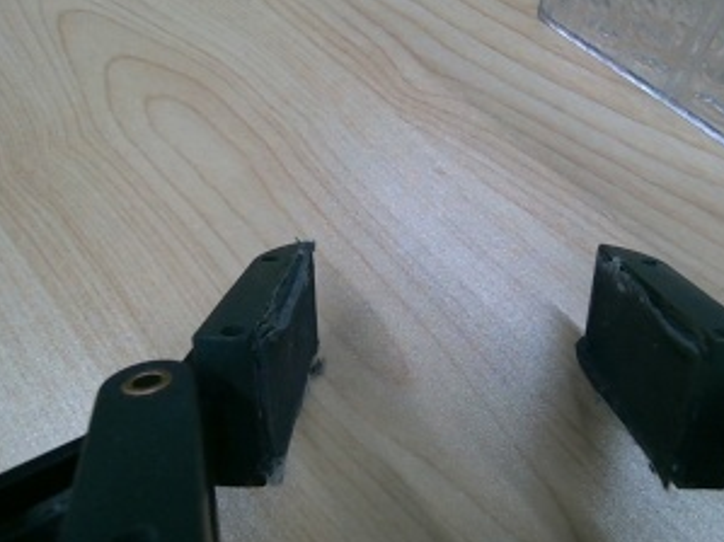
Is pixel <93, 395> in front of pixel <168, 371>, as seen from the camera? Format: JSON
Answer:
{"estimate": false}
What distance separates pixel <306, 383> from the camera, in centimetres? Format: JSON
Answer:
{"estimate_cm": 10.2}
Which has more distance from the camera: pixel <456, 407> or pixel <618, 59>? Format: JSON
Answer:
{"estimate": "pixel <618, 59>"}
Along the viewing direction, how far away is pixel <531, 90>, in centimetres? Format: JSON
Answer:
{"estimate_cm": 13.9}
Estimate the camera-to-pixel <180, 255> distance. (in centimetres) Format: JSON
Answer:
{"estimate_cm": 12.2}
